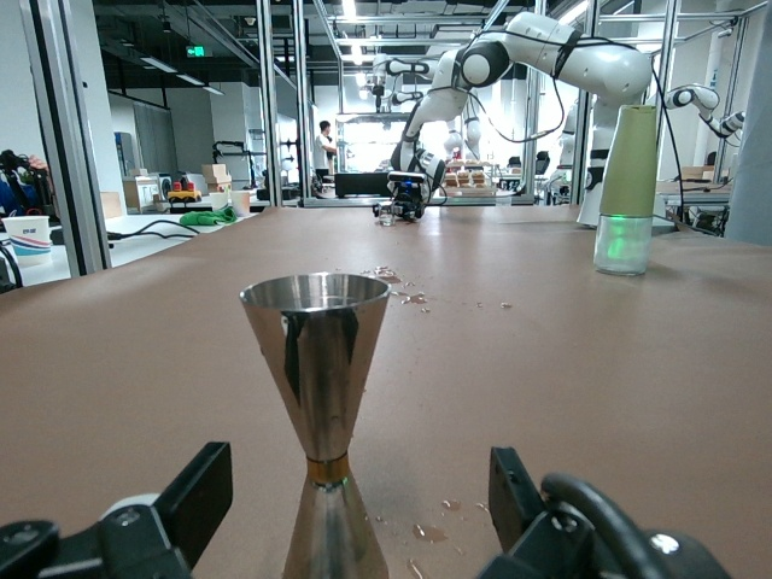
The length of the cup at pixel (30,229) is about nine centimetres.
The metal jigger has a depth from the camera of thirteen centimetres.
